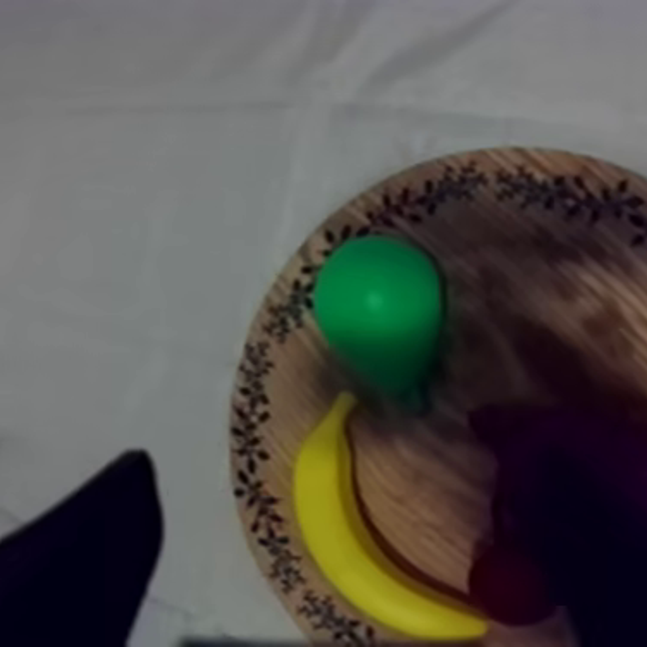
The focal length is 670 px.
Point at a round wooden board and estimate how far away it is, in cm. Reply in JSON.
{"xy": [566, 319], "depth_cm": 33.0}
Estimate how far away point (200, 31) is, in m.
0.427
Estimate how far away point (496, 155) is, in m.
0.340
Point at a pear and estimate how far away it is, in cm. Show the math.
Pixel: (377, 310)
Edge pixels: (311, 305), (441, 331)
Span in pixels = sqrt((441 - 311)**2 + (331 - 305)**2) = 133 px
Physical span ~ 6.2 cm
Distance = focal length * physical span / span in pixels = 670 * 6.2 / 133 = 31.2 cm
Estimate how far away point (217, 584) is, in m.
0.387
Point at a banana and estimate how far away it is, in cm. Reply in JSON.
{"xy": [358, 549], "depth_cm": 32.7}
